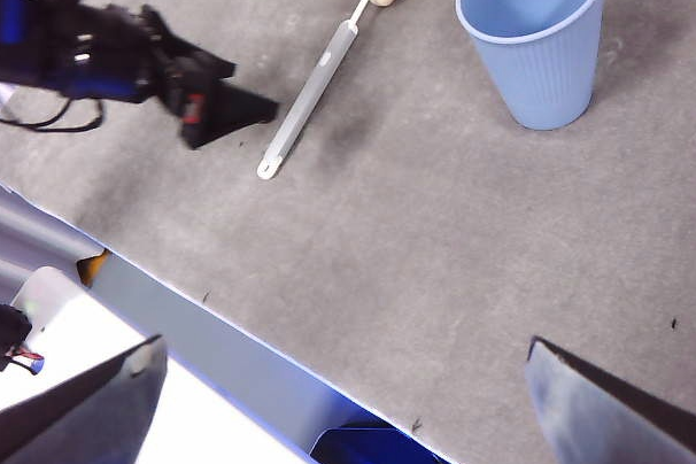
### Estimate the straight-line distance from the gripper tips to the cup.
approximately 9.0 in

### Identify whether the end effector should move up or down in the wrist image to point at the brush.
up

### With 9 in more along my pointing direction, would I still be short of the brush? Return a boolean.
true

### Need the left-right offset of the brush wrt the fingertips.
1.3 in to the left

